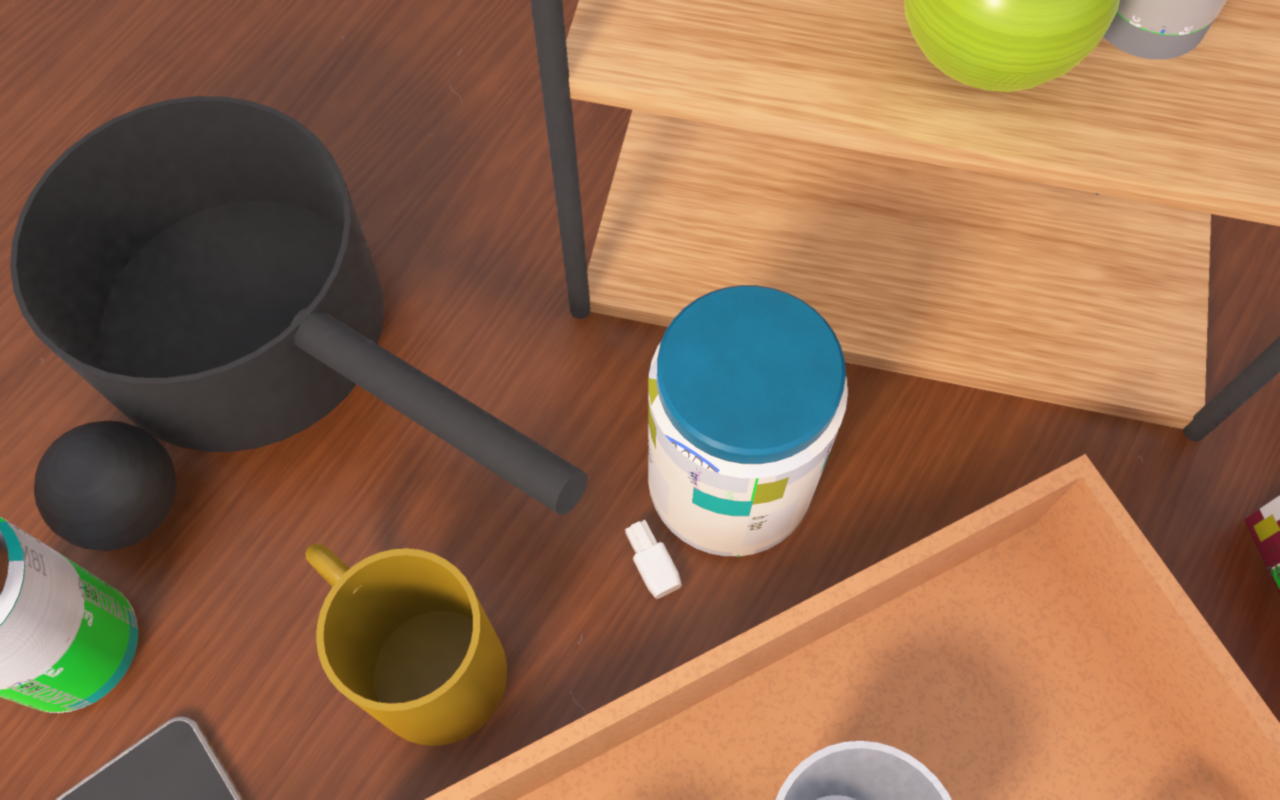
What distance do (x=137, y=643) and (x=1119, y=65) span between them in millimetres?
543

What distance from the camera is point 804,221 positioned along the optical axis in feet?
2.254

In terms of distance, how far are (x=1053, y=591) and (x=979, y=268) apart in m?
0.189

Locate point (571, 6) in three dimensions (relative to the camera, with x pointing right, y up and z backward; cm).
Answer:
(-4.5, 26.0, -77.1)

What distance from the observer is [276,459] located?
2.104ft

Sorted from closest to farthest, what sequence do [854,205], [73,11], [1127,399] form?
[1127,399] → [854,205] → [73,11]

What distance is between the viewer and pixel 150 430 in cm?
63.3

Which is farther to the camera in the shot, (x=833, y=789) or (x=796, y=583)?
(x=796, y=583)

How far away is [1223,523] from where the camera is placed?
0.623 m

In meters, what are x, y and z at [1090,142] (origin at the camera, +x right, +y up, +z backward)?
(0.183, 0.105, -0.476)

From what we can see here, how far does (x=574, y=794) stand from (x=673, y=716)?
0.200 feet

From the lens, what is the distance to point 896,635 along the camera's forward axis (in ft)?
1.958

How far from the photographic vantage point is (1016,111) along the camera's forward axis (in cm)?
48.2

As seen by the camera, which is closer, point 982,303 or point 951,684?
point 951,684

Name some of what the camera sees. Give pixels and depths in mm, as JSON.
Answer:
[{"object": "ball", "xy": [105, 485], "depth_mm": 569}, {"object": "jar", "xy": [742, 417], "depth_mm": 493}]

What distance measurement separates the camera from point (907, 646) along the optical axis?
23.40 inches

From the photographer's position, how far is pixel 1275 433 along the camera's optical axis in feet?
2.113

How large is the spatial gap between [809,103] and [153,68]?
476 millimetres
